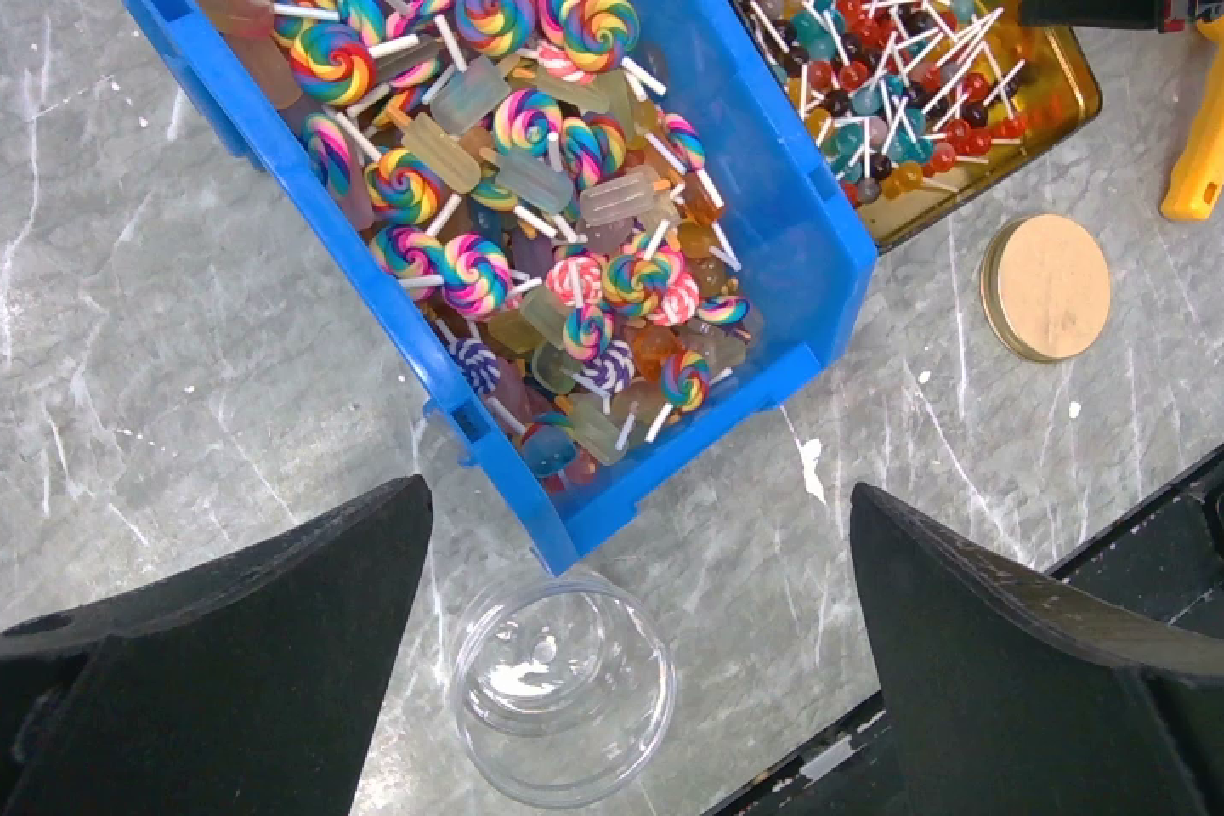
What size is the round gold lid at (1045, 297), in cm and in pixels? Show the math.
Actual size: about 8.2 cm
Endpoints: (1045, 215), (1045, 361)
Size in the image = 361 - 215 = 146 px
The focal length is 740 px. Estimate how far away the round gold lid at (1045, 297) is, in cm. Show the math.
Distance = focal length * actual size / size in the image = 740 * 8.2 / 146 = 41.6 cm
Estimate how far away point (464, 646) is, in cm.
28.2
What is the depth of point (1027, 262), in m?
0.41
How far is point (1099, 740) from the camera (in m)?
0.06
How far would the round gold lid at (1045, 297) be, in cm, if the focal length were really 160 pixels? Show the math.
Distance = focal length * actual size / size in the image = 160 * 8.2 / 146 = 9.0 cm
